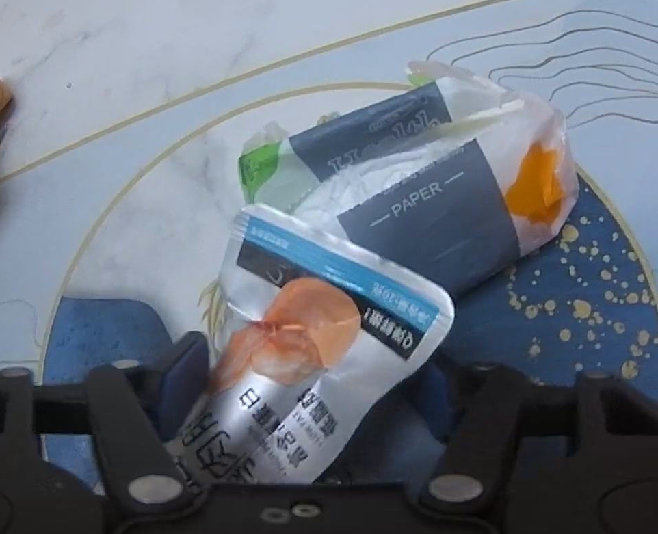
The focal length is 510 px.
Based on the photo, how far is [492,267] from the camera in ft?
0.521

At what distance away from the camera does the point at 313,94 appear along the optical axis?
0.220 meters

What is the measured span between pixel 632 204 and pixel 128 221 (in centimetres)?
21.2

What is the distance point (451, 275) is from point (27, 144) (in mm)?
238

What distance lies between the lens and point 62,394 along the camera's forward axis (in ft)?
0.267

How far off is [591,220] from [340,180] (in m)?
0.103

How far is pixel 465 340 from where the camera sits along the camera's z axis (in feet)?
0.560

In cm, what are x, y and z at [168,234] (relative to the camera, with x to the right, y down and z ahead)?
(-6.7, -1.3, 20.7)

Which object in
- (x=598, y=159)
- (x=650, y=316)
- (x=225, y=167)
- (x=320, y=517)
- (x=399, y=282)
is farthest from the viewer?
(x=225, y=167)

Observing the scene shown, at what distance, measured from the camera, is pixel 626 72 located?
0.644ft

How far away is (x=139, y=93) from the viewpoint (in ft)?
0.791

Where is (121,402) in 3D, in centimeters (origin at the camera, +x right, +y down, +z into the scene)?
(-3.5, 2.4, 8.0)

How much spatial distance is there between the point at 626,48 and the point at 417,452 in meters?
0.207

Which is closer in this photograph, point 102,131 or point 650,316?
point 650,316

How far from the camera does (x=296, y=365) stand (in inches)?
5.07

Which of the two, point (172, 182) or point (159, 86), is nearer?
point (172, 182)

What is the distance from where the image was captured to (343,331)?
0.443ft

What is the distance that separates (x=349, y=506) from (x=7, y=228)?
0.245m

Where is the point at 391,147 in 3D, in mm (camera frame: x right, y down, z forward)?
(18, -34, 142)

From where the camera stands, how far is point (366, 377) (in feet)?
0.431

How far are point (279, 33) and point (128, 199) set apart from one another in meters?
0.112

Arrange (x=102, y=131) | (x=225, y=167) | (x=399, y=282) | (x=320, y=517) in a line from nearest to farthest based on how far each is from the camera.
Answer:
(x=320, y=517) → (x=399, y=282) → (x=225, y=167) → (x=102, y=131)

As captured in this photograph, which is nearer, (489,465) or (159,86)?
(489,465)
